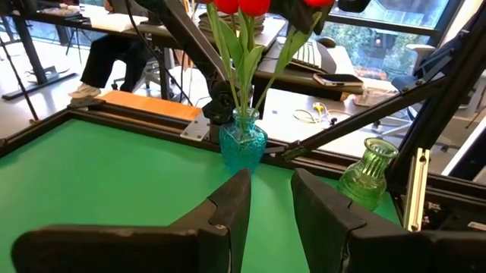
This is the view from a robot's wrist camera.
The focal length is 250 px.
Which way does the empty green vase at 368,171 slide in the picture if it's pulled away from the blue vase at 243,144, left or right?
right
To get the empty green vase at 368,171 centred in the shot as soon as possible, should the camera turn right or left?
right
